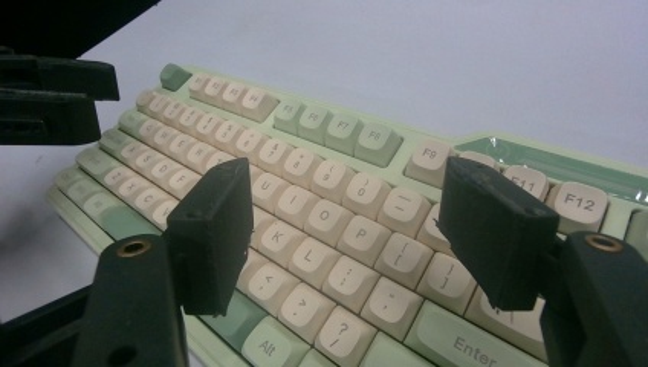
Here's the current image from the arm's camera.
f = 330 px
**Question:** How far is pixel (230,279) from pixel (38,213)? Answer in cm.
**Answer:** 25.4 cm

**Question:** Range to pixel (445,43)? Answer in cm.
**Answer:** 25.3 cm

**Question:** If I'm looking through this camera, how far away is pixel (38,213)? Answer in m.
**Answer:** 0.247 m

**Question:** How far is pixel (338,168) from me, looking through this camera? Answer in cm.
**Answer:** 15.8 cm

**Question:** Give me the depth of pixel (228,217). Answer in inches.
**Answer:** 3.2 in

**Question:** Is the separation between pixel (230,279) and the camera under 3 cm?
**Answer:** no

